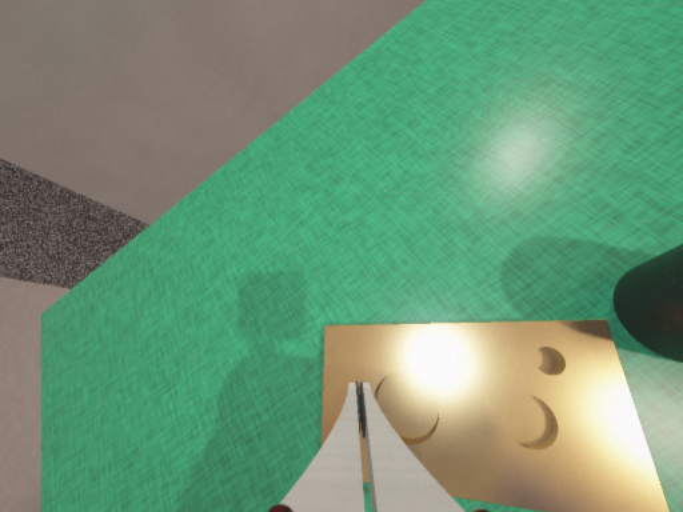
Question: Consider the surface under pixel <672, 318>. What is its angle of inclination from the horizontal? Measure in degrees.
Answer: 88°

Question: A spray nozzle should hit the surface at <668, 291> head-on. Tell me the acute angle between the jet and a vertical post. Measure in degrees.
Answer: 89°

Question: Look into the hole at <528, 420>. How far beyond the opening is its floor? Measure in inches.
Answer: 0.2 in

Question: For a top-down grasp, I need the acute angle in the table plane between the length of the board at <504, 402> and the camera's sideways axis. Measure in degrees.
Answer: 1°

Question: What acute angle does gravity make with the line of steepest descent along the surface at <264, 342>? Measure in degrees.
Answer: 90°

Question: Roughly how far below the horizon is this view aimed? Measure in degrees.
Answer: 63°

